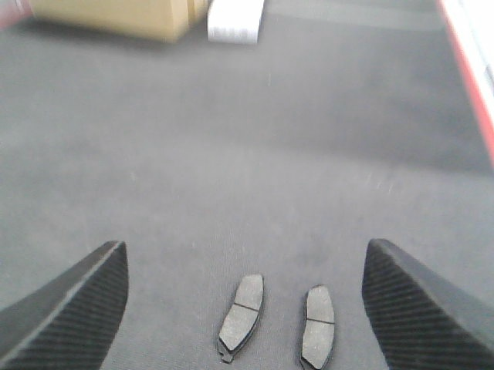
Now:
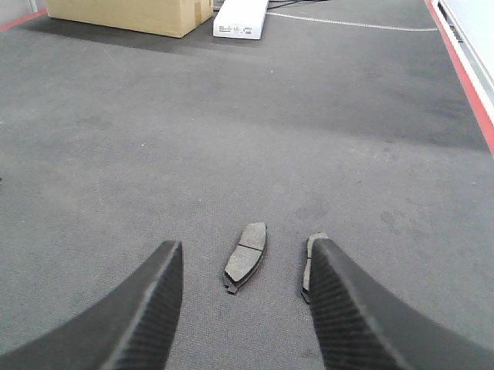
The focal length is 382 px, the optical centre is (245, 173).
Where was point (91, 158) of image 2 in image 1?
[79, 194]
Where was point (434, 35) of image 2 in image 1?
[439, 31]
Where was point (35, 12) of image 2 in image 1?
[21, 14]
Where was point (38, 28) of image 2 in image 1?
[23, 32]
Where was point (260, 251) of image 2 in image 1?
[256, 312]
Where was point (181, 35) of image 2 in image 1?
[174, 41]
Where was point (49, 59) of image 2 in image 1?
[34, 70]
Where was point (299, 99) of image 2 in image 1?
[298, 116]
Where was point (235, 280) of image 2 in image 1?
[230, 349]
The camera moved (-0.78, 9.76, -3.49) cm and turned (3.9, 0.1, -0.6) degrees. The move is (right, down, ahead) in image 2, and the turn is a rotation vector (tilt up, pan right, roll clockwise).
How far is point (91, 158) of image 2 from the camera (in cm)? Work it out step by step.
Match in image 1: (79, 194)
Lens distortion: small
Without the rotation = (79, 194) rotated by (-3.9, -0.1, 0.6) degrees = (77, 218)
Disparity in y = 218 − 158 = 60 px
Pixels from centre = 218 − 173 = 45 px
Depth = (focal length × move down − pixels from centre × move ahead) / disparity = (382 × 9.76 − 45 × (-3.49)) / 60 = (3728.32 − (-157.05)) / 60 = 3885.37 / 60 = 64.8 cm
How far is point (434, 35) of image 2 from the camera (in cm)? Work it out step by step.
Match in image 1: (439, 31)
Lens distortion: small
Without the rotation = (439, 31) rotated by (-3.9, -0.1, 0.6) degrees = (435, 62)
Disparity in y = 62 − 35 = 27 px
Pixels from centre = 62 − 173 = -111 px
Depth = (focal length × move down − pixels from centre × move ahead) / disparity = (382 × 9.76 − (-111) × (-3.49)) / 27 = (3728.32 − 387.39) / 27 = 3340.93 / 27 = 123.7 cm
